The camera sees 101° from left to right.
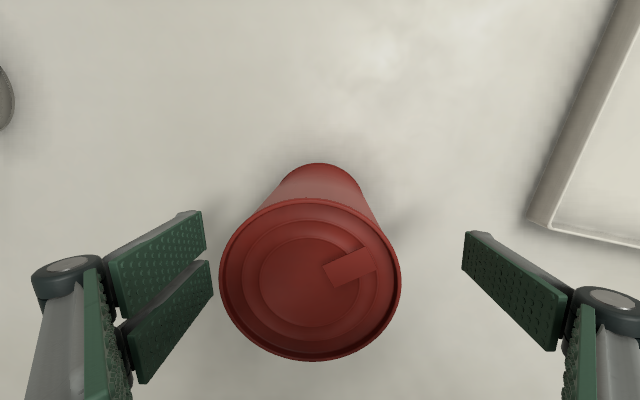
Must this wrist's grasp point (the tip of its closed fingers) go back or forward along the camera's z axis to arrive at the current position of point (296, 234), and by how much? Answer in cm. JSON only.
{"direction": "back", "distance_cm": 4.2}

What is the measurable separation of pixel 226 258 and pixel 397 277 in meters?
0.08

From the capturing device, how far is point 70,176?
267 millimetres

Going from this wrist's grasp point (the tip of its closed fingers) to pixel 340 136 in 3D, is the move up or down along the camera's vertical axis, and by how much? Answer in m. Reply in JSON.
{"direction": "up", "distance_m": 0.093}

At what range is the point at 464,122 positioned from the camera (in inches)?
9.58

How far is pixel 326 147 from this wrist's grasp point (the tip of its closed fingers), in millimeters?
116

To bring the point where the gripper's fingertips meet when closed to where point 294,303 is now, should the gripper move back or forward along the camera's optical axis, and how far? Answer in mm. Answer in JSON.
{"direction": "back", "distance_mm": 32}

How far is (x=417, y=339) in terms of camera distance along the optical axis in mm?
304

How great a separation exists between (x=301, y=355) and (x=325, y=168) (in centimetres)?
13.9

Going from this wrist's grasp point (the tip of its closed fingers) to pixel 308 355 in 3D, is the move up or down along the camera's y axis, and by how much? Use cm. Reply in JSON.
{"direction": "down", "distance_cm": 5.1}

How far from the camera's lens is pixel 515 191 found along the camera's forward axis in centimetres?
25.8

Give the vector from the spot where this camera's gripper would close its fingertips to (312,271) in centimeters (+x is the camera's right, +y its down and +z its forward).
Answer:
(-1.2, 0.2, -3.7)

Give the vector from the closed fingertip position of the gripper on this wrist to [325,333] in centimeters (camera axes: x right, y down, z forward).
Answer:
(-0.6, 3.8, -2.8)

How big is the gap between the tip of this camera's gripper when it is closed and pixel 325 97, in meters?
0.14

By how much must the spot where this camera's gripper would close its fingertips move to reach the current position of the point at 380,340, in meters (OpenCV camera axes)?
(0.061, 0.127, 0.134)

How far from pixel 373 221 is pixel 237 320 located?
0.289 ft

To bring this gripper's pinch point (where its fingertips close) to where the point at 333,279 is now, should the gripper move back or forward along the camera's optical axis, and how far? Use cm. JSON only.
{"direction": "back", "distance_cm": 3.9}

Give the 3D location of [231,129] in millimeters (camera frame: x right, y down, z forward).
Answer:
(-83, -66, 251)

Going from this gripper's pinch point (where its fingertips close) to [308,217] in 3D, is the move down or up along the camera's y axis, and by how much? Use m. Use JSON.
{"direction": "up", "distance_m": 0.025}

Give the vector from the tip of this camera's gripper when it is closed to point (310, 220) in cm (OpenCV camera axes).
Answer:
(-1.3, -2.4, -4.5)
